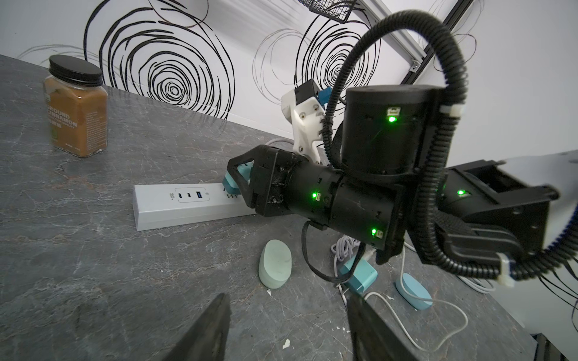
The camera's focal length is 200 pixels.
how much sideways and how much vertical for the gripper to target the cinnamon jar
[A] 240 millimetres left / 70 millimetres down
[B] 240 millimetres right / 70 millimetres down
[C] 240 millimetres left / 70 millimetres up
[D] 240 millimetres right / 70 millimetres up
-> C
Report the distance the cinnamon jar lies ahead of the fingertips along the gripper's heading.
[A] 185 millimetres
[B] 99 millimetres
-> A
